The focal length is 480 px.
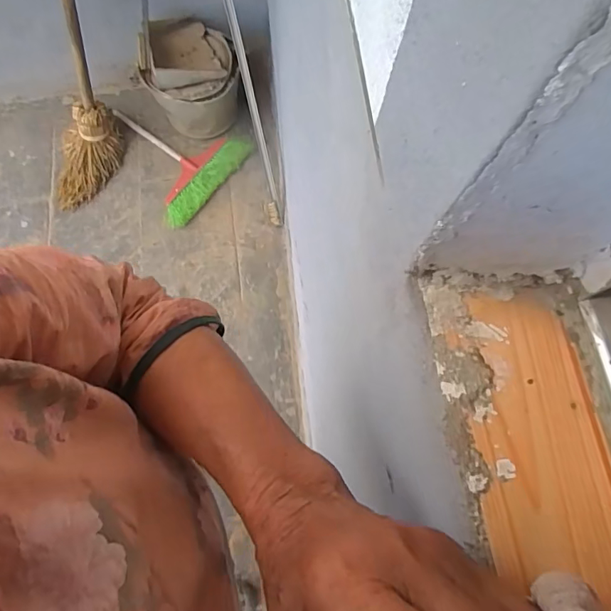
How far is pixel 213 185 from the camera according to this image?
1584 mm

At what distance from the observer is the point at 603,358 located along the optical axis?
0.875ft

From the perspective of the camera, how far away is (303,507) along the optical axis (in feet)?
0.783

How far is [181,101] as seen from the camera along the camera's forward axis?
146.5 cm

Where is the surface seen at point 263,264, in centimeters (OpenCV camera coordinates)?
(-14.1, -13.9, 153.7)

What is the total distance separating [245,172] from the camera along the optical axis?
1617 mm

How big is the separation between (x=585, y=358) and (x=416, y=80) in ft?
0.564

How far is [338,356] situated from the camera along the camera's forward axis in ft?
5.901

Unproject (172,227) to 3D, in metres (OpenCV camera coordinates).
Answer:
(-0.462, -0.271, 1.597)

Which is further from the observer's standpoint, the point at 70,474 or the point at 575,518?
the point at 575,518

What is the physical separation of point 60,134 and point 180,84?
1.883ft

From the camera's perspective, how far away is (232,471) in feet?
0.855

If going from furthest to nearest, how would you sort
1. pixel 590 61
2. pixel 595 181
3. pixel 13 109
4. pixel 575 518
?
pixel 13 109 → pixel 575 518 → pixel 595 181 → pixel 590 61

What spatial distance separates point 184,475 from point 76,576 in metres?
0.119

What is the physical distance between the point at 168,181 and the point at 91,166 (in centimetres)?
27.5

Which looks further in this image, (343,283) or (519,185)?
(343,283)

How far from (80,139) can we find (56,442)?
164.5cm

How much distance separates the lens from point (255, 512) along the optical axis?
248 mm

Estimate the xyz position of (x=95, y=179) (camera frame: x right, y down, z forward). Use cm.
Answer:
(-74.6, -44.7, 159.8)

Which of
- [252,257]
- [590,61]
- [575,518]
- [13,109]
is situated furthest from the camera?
[13,109]

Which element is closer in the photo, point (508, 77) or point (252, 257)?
point (508, 77)

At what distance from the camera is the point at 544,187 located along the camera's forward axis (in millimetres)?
191

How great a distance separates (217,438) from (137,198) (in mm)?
1565
